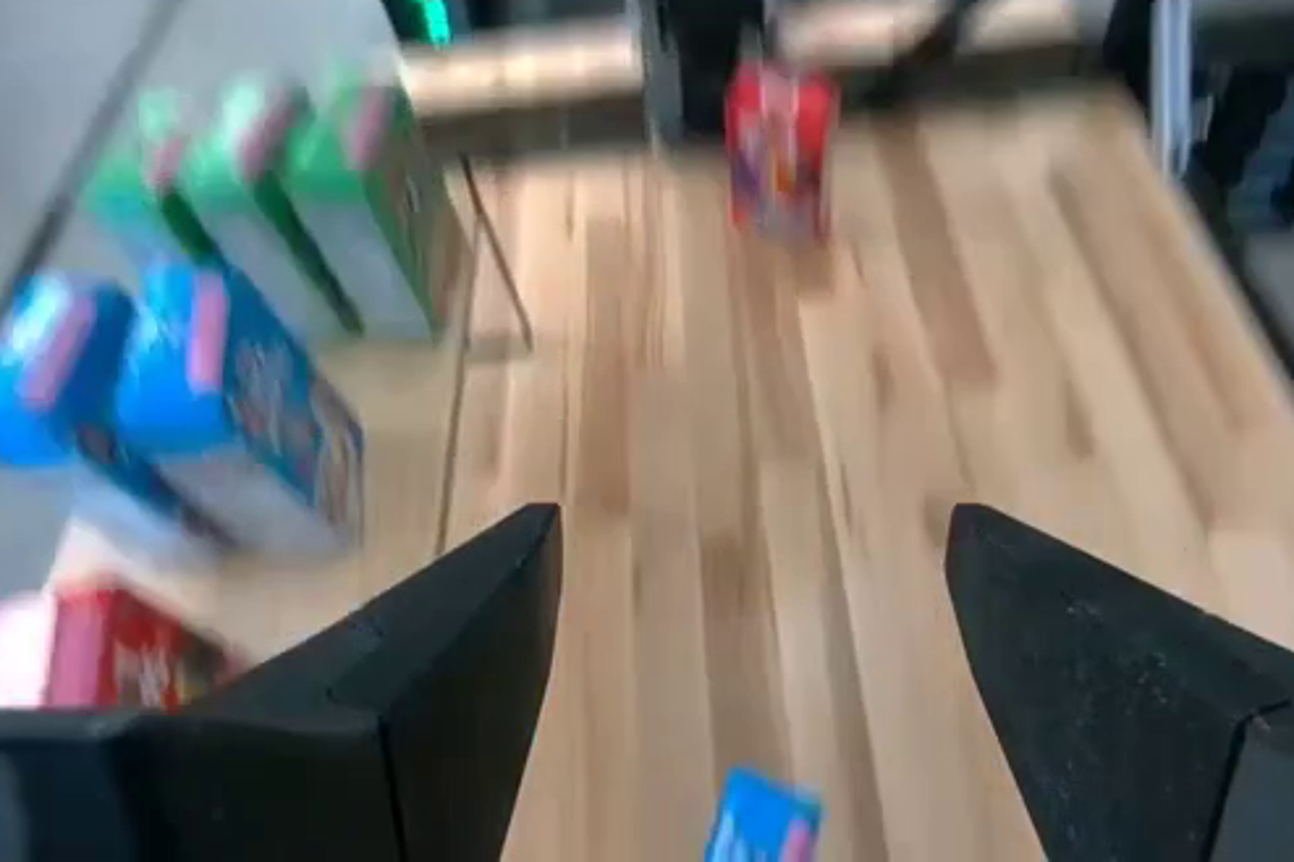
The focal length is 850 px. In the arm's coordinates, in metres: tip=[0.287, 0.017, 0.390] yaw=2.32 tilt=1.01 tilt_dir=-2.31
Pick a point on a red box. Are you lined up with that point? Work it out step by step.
Red box: pixel (87, 648)
Where the gripper would land if lowered straight down: below the picture
Gap right in the picture ≈ -0.212 m
Gap up in the picture ≈ 0.043 m
Picture right, in the arm's axes = (cos(yaw), sin(yaw)) = (cos(2.32), sin(2.32)) = (-0.681, 0.732)
Picture up, in the arm's axes = (-sin(yaw), cos(yaw)) = (-0.732, -0.681)
Move = gap right * picture right + gap up * picture up = -0.212 * (-0.681, 0.732) + 0.043 * (-0.732, -0.681) = (0.113, -0.184) m
New position = tip + move = (0.287, 0.017) + (0.113, -0.184) = (0.400, -0.167) m
Length of the move = sqrt(0.113^2 + (-0.184)^2) = 0.216 m
Lined up (within 0.02 m)? 0.216 >= 0.02, so no
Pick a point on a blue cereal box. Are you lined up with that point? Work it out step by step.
Blue cereal box: pixel (231, 412)
Where the gripper would land if lowered straight down: below the picture
Gap right in the picture ≈ -0.203 m
Gap up in the picture ≈ 0.138 m
Picture right, in the arm's axes = (cos(yaw), sin(yaw)) = (cos(2.32), sin(2.32)) = (-0.681, 0.732)
Picture up, in the arm's axes = (-sin(yaw), cos(yaw)) = (-0.732, -0.681)
Move = gap right * picture right + gap up * picture up = -0.203 * (-0.681, 0.732) + 0.138 * (-0.732, -0.681) = (0.037, -0.243) m
New position = tip + move = (0.287, 0.017) + (0.037, -0.243) = (0.324, -0.226) m
Length of the move = sqrt(0.037^2 + (-0.243)^2) = 0.246 m
Lined up (within 0.02 m)? 0.246 >= 0.02, so no
